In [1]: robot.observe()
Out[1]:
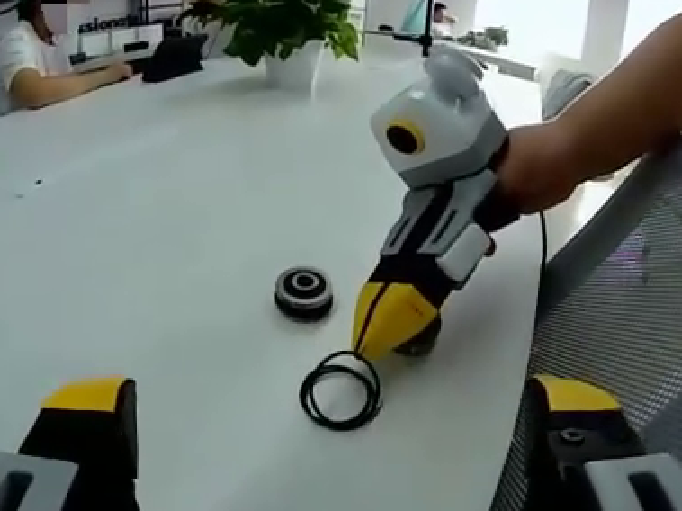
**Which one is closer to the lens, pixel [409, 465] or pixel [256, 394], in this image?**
pixel [409, 465]

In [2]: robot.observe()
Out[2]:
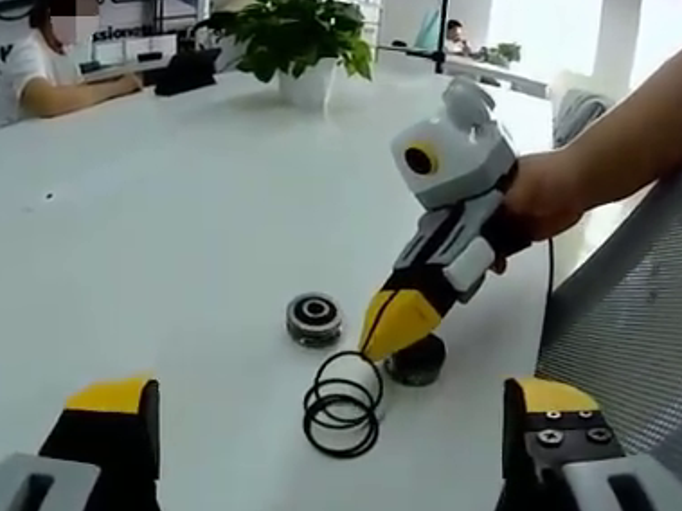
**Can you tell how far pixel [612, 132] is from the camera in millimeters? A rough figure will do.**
235

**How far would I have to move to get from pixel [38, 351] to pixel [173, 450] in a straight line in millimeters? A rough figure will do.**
151

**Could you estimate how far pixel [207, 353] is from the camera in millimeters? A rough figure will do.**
263

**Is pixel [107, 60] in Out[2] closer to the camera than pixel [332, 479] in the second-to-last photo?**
No

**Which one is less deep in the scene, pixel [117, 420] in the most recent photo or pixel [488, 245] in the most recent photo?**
pixel [117, 420] in the most recent photo

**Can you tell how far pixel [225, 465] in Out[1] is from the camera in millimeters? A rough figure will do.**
181

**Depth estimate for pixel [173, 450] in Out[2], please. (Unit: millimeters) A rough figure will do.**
195

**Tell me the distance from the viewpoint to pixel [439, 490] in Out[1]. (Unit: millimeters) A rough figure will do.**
175

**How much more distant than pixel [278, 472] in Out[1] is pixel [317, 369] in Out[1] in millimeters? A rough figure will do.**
57

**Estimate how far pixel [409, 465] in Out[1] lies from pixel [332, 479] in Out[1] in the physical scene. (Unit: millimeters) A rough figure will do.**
43

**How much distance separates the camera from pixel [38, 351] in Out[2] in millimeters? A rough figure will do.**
230

